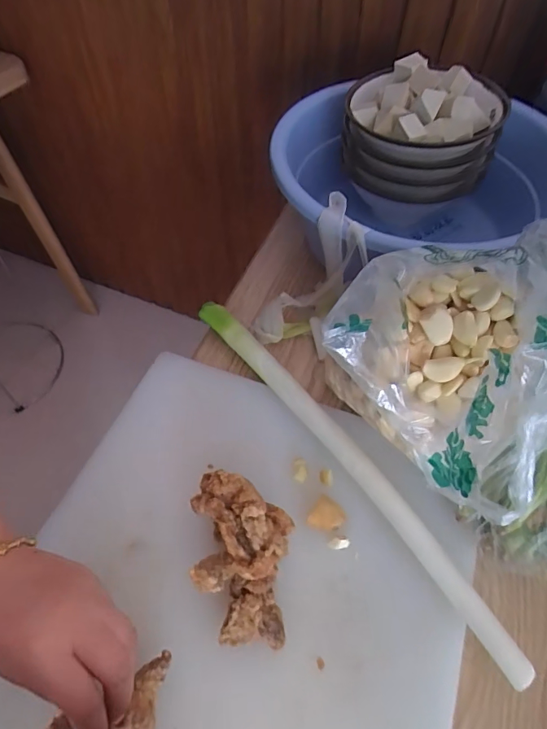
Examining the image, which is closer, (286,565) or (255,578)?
(255,578)

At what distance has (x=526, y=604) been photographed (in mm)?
368

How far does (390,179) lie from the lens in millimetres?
553

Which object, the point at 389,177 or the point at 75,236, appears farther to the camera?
the point at 75,236

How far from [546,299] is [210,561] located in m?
0.296

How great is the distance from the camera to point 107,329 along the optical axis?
150.5 cm

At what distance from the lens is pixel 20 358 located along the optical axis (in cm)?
143.2

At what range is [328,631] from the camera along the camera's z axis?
0.356 metres

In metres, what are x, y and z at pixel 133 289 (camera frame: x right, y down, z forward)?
(-0.483, -0.259, 1.590)

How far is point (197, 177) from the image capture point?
1.194 meters

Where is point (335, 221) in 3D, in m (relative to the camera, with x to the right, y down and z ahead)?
(0.062, -0.143, 0.461)

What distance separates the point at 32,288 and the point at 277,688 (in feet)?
4.946

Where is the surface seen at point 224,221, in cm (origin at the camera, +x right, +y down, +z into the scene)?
(-14.2, -41.2, 133.2)

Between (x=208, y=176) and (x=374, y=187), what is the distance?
2.402 feet

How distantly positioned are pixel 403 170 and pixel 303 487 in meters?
0.378

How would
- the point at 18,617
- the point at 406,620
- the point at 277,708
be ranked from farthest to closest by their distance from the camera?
the point at 406,620
the point at 277,708
the point at 18,617

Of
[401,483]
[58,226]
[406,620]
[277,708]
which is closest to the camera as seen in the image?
[277,708]

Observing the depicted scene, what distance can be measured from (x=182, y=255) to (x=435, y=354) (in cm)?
120.9

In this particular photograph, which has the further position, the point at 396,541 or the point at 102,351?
the point at 102,351

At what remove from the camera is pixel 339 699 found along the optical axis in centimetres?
32.9

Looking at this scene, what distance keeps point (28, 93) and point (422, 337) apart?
1082 mm

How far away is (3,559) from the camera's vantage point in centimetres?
28.7

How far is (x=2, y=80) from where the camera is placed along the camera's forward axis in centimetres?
91.7
